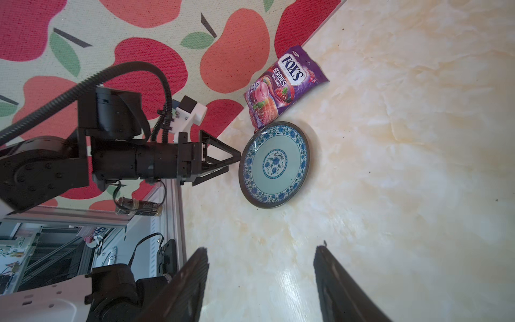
**Question:** Is the blue-patterned plate at (x=274, y=163) within 38 centimetres of the gripper's fingertips in a straight line?
**Answer:** Yes

**Question:** how far and which way, in camera directions (left/right, up/down, forward/back), is the blue-patterned plate at (x=274, y=163) from the purple snack packet at (x=294, y=74)? [cm]
**Answer:** 4 centimetres to the left / 16 centimetres down / 1 centimetre back

